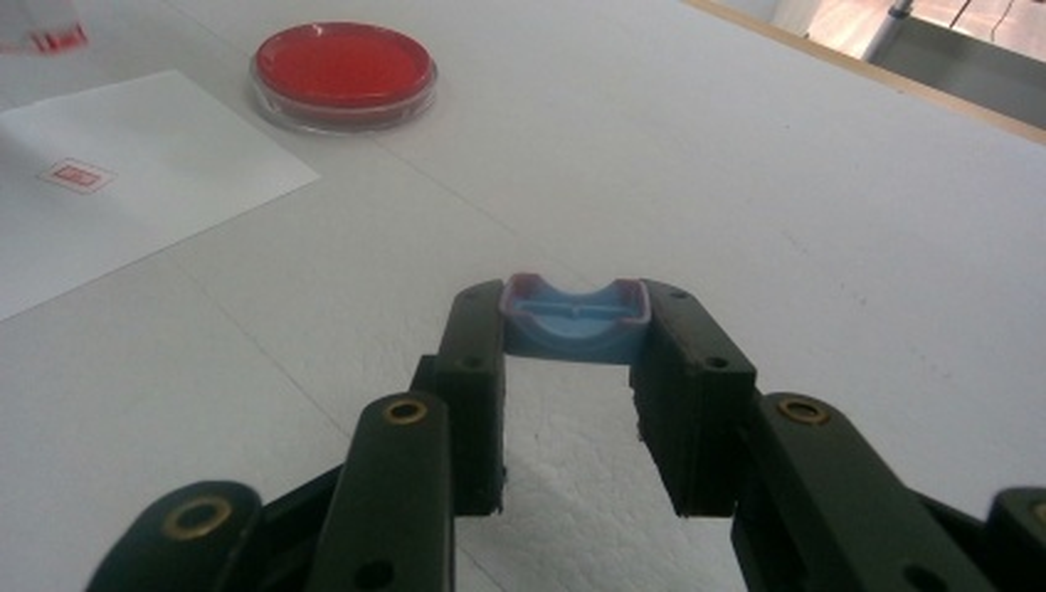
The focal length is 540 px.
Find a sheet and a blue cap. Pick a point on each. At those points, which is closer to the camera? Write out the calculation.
Sheet: pixel (136, 173), depth ≈ 19.0 cm
Blue cap: pixel (573, 319), depth ≈ 8.3 cm
Comparison: 8.3 < 19.0
Closer to the camera: blue cap
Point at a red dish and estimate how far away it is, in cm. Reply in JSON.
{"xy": [344, 62], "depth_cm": 24.0}
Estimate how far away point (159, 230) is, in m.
0.17
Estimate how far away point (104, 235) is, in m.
0.17
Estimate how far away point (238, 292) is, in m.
0.16
